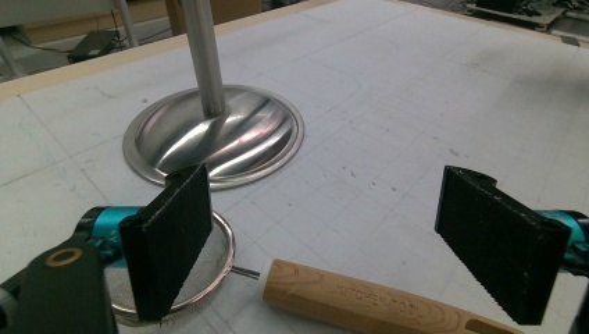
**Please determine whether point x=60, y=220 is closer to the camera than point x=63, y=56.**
yes

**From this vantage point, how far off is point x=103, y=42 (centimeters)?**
184.4 centimetres

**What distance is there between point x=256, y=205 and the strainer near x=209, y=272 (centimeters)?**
5.3 centimetres

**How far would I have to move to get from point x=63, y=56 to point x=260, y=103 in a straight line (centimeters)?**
207.9 centimetres

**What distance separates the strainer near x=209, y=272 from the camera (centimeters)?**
16.2 centimetres

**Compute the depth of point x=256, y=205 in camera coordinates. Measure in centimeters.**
19.9 centimetres

